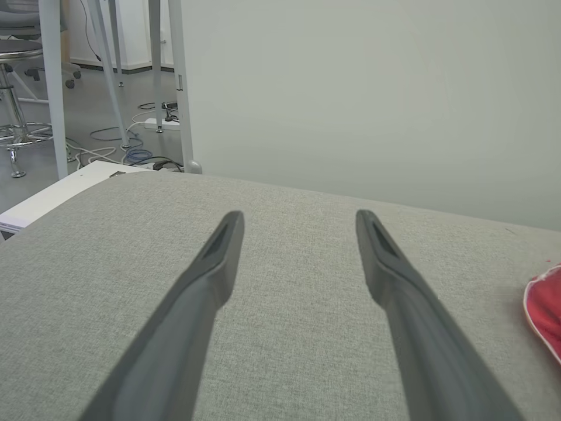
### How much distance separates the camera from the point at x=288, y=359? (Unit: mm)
217 millimeters.

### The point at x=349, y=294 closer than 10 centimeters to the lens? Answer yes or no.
No

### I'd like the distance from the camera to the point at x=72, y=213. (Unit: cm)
The depth is 36.2 centimeters.

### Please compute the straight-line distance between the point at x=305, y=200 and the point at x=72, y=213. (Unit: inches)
That's roughly 12.0 inches.

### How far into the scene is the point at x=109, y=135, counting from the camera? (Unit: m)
About 1.465 meters from the camera.

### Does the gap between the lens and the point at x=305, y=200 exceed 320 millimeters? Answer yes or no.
Yes

